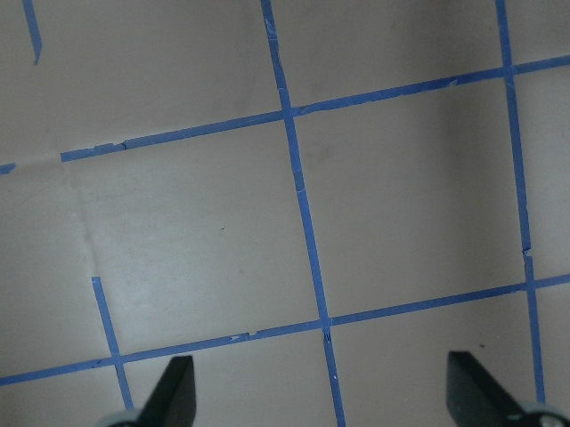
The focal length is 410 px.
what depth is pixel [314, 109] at 44 cm
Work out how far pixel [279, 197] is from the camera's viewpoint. 46 cm
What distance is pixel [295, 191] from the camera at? 46 cm
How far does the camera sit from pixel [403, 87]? 44 cm
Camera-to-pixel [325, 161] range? 45 cm
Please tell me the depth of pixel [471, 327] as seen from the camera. 48 cm
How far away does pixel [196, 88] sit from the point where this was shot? 44 cm
